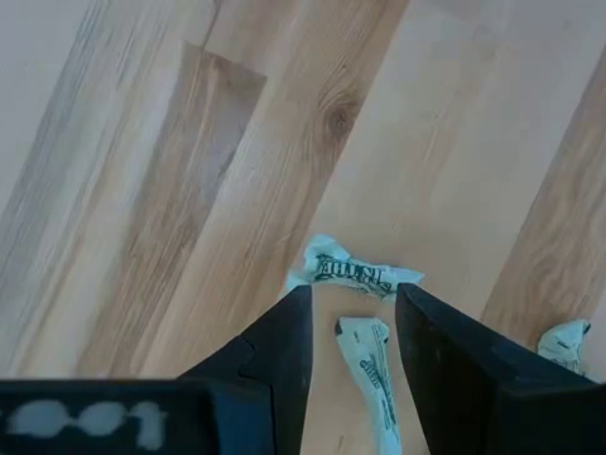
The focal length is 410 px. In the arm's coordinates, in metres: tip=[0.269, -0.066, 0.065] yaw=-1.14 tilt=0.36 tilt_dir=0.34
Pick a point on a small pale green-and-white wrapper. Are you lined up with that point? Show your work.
Small pale green-and-white wrapper: pixel (333, 267)
Spot straight below the gripper: (339, 277)
Error right in the image: about -0.002 m
Error up in the image: about 0.004 m
Image right, in the arm's axes = (cos(yaw), sin(yaw)) = (cos(-1.14), sin(-1.14)) = (0.418, -0.909)
Image up, in the arm's axes = (-sin(yaw), cos(yaw)) = (0.909, 0.418)
Move = error right * image right + error up * image up = -0.002 * (0.418, -0.909) + 0.004 * (0.909, 0.418) = (0.003, 0.003) m
Goal = tip + move = (0.269, -0.066) + (0.003, 0.003) = (0.272, -0.063) m
Length of the move = sqrt(0.003^2 + 0.003^2) = 0.004 m
Lined up (within 0.02 m)? 0.004 < 0.02, so yes
